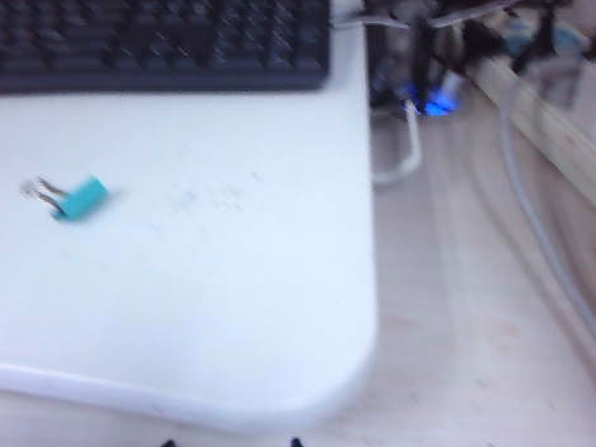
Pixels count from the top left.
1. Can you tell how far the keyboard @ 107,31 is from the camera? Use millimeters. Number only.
412
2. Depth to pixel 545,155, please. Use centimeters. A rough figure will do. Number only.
43
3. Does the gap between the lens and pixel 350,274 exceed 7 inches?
yes
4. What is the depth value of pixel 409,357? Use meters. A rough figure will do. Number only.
0.30
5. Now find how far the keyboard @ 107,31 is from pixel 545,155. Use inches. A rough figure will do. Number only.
13
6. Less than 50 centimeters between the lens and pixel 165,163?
yes
